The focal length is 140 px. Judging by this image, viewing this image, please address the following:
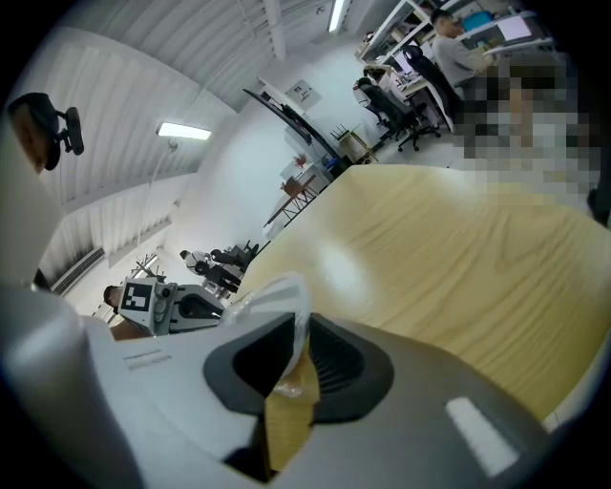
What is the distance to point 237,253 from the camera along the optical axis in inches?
143.52

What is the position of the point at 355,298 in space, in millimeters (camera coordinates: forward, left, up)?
(144, -56, -60)

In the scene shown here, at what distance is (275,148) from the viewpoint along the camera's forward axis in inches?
112.93

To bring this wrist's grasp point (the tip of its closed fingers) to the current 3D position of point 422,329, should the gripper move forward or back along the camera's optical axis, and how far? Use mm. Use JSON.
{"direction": "back", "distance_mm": 28}

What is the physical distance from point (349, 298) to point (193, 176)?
4.445 metres

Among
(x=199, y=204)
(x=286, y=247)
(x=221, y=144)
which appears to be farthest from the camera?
(x=199, y=204)

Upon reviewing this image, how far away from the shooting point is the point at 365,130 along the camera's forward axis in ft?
8.337

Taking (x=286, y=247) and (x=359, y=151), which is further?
(x=359, y=151)

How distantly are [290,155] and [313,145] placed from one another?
83.0 centimetres

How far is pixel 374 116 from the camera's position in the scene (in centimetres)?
240.5

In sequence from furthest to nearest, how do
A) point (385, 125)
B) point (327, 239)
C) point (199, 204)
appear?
point (199, 204), point (385, 125), point (327, 239)

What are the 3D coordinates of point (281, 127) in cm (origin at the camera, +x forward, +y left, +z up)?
(266.8, 49.0, 255.2)

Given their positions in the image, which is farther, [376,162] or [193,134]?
[376,162]

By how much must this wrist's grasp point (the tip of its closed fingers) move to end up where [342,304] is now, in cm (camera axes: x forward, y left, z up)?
(4.5, -5.1, -1.6)

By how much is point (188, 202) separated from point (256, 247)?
254.7cm

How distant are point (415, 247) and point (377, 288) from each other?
58 mm

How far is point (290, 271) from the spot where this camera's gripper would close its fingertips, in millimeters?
195

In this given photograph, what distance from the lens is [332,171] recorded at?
2252mm

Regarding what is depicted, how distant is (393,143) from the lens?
7.382ft

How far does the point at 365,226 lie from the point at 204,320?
311 mm

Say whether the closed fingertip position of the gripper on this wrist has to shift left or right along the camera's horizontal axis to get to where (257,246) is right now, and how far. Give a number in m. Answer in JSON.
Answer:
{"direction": "left", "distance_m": 0.963}

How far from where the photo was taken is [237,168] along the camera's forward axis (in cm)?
302.4

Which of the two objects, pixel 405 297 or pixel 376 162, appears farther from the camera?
pixel 376 162

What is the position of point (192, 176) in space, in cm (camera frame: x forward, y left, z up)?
(300.0, 288.2, 173.3)

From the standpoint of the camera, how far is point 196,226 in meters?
3.594

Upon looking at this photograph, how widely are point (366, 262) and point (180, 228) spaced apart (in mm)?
5147

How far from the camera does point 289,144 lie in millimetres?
2835
